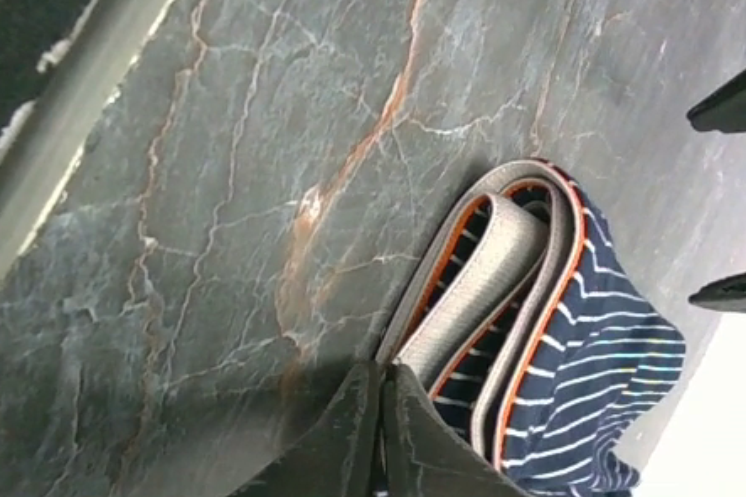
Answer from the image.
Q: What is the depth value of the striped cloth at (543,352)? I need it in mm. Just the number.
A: 163
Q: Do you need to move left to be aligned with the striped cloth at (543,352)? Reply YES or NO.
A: NO
